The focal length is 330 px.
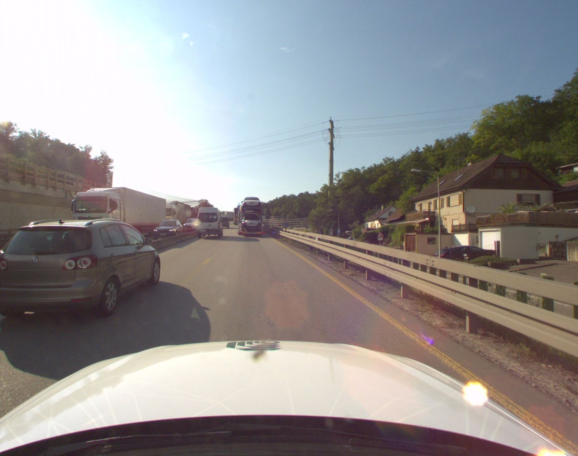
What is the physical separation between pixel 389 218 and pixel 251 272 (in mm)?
59135

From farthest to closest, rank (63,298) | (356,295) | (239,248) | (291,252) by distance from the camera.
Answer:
(239,248) > (291,252) > (356,295) > (63,298)

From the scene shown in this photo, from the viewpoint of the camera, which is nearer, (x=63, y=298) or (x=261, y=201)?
(x=63, y=298)

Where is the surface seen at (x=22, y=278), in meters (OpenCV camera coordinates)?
(-3.43, 0.65, 3.78)

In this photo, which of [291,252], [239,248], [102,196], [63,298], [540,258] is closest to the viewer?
[63,298]

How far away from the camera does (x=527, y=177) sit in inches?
1495

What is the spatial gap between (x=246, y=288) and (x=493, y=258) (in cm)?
2298

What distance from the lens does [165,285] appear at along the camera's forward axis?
7362mm

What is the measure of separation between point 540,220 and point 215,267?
27.1m

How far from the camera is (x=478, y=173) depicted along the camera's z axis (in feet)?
124

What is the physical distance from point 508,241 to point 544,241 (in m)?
2.83

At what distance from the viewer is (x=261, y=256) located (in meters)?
13.3

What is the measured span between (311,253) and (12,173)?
20362 mm

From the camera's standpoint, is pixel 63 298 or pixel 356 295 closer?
pixel 63 298

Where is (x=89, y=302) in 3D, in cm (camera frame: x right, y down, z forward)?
(-287, 106, 435)

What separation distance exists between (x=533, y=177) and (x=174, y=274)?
41.3 m

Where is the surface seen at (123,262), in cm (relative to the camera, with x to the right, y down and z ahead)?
(-302, 62, 556)

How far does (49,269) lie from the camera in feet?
12.4

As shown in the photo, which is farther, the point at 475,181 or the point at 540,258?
the point at 475,181

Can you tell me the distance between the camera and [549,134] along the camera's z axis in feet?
267

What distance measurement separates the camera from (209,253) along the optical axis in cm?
1471

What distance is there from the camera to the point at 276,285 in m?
7.53

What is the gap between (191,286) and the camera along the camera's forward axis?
7.30 m
